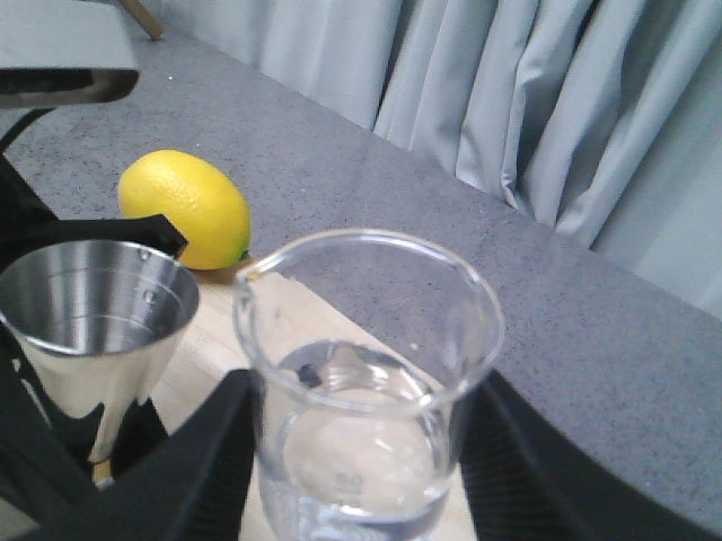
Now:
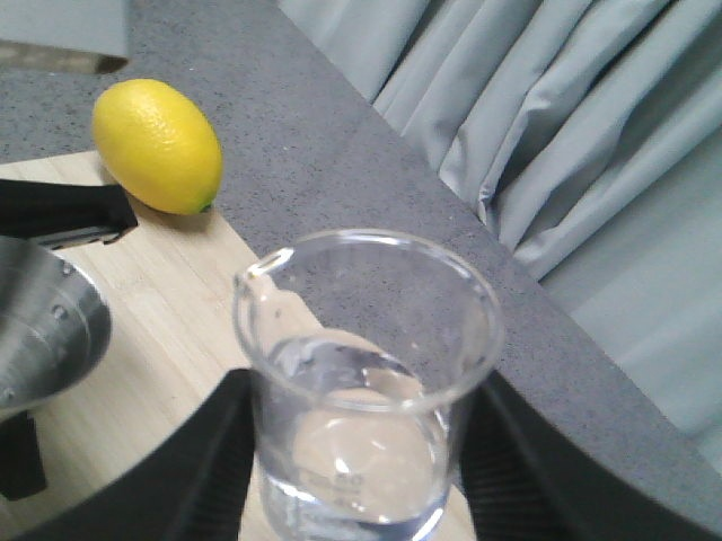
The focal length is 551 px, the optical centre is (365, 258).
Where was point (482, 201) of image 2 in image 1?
[507, 186]
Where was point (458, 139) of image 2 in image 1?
[464, 135]
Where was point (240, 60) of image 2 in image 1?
[239, 126]
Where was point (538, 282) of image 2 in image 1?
[589, 248]
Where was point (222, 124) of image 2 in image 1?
[239, 184]
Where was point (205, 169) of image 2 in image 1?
[233, 216]
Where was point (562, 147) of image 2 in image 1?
[569, 108]
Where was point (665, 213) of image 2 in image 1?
[694, 140]
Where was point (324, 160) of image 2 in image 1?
[342, 191]
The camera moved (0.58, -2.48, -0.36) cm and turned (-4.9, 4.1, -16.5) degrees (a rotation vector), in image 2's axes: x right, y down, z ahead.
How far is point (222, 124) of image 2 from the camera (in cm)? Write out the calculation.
Same point in image 1: (239, 184)
Lens distortion: small
With the camera's turn undone = (239, 184) rotated by (4.9, -4.1, 16.5) degrees = (229, 94)
Shift in y = 94 - 124 = -30 px
Pixels from centre = 94 - 258 = -164 px
Depth = (focal length * move down - pixels from centre * move ahead) / shift = (551 * (-2.48) - (-164) * (-0.36)) / (-30) = (-1366.48 - 59.04) / (-30) = -1425.52 / (-30) = 47.5 cm
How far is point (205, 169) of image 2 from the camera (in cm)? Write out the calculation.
Same point in image 1: (233, 216)
Lens distortion: small
With the camera's turn undone = (233, 216) rotated by (4.9, -4.1, 16.5) degrees = (214, 125)
Shift in y = 125 - 169 = -44 px
Pixels from centre = 125 - 258 = -133 px
Depth = (focal length * move down - pixels from centre * move ahead) / shift = (551 * (-2.48) - (-133) * (-0.36)) / (-44) = (-1366.48 - 47.88) / (-44) = -1414.36 / (-44) = 32.1 cm
